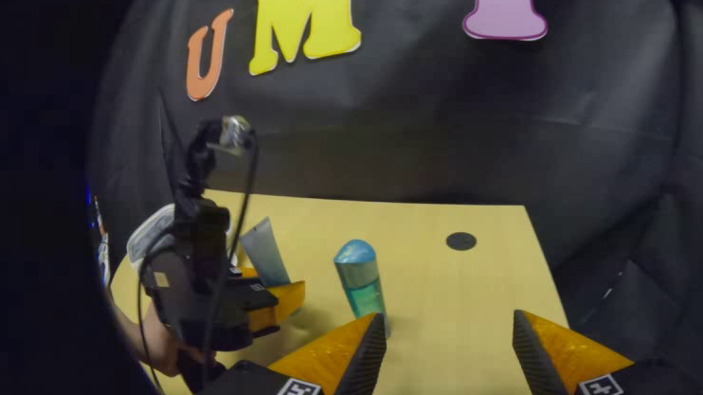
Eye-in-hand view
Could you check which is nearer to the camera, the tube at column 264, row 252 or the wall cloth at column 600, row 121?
That would be the tube.
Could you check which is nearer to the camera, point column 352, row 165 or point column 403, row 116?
That would be point column 403, row 116.
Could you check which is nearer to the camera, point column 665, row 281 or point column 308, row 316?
That would be point column 308, row 316.
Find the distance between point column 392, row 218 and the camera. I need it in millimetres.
I'd estimate 644 mm.
